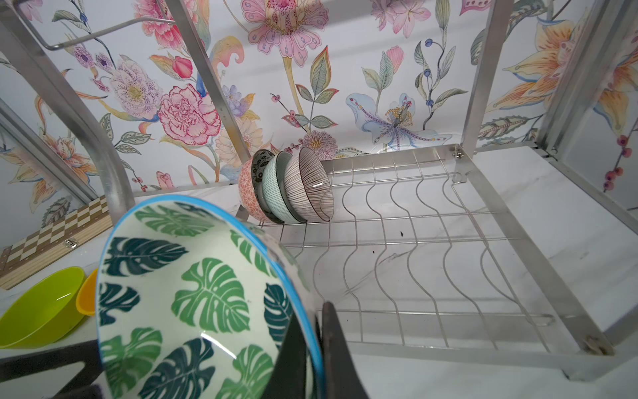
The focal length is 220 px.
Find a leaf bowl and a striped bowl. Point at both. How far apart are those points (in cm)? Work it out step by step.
Leaf bowl: pixel (202, 287), depth ~ 13.5 cm
Striped bowl: pixel (277, 202), depth ~ 31.2 cm
Difference across the image ~ 4.2 cm
Depth difference = 31.2 - 13.5 = 17.7 cm
Straight-line distance = sqrt(difference across the image**2 + depth difference**2) = sqrt(4.2**2 + 17.7**2) = 18.2 cm
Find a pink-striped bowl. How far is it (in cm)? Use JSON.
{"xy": [317, 196], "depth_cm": 38.9}
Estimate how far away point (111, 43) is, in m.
0.44
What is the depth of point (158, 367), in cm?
12.1
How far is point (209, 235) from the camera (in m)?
0.13
